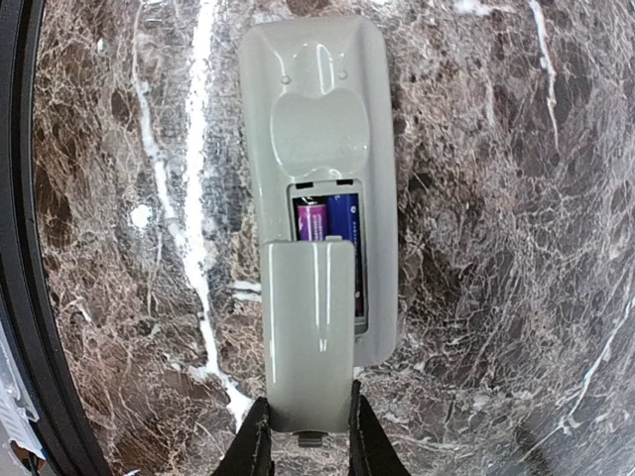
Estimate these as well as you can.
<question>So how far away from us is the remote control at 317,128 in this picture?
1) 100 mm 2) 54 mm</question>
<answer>1) 100 mm</answer>
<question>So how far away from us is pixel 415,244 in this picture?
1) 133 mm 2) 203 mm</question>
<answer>1) 133 mm</answer>
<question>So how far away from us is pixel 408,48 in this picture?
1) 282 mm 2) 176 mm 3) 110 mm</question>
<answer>3) 110 mm</answer>
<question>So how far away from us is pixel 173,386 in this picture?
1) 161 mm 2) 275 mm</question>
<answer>1) 161 mm</answer>
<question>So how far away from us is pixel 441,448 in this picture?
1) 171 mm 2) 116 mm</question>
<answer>1) 171 mm</answer>
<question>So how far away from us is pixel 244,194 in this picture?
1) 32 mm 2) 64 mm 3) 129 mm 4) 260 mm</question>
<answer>3) 129 mm</answer>
